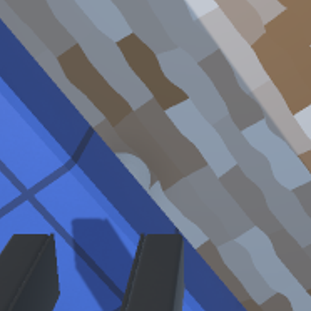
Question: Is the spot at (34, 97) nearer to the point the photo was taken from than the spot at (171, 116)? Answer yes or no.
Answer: Yes.

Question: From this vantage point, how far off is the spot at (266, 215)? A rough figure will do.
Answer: Roughly 38 in from the viewpoint.

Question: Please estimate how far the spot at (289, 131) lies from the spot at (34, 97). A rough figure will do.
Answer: Best guess: 30 in.

